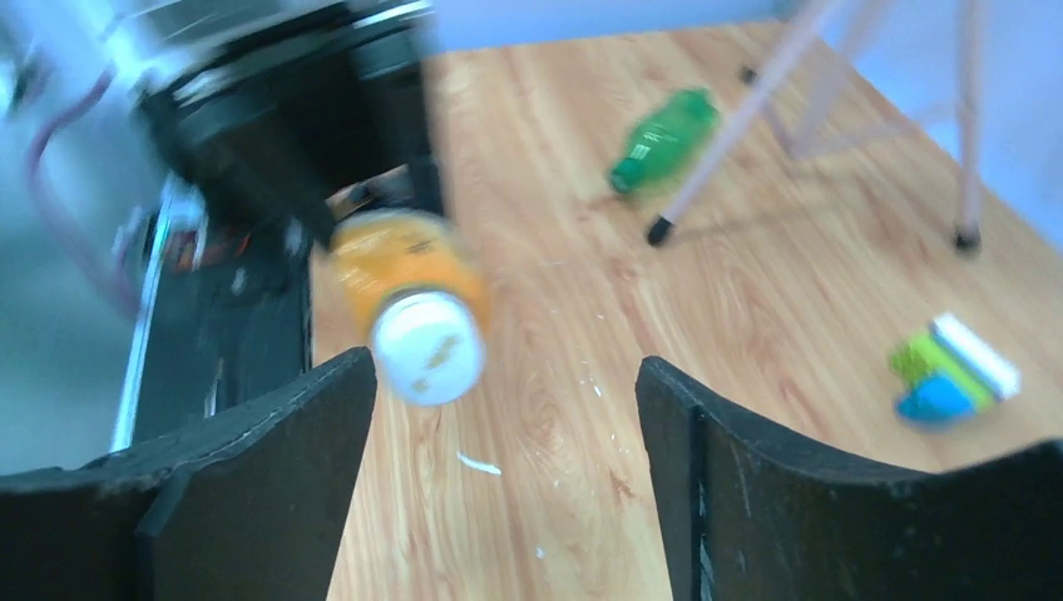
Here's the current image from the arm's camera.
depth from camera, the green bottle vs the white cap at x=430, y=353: farther
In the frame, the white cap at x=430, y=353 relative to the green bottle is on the left.
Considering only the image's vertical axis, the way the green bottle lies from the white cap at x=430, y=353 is up.
